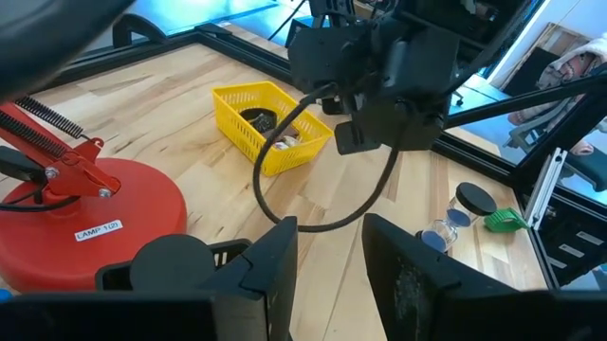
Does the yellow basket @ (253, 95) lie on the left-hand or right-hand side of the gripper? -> The lateral correction needed for the yellow basket is to the left.
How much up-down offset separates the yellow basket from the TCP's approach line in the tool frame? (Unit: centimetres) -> To bring the jaws onto the yellow basket vertically in the wrist view, the gripper should travel 0.6 centimeters up.
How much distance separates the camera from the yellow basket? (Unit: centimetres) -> The yellow basket is at a depth of 48.2 centimeters.
